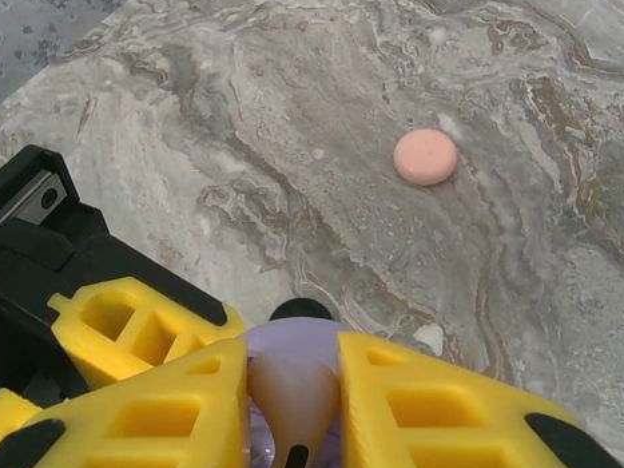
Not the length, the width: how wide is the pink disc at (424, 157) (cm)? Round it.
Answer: 5
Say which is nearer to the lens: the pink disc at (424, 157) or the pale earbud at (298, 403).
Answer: pale earbud
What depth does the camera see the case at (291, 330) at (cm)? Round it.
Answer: 10
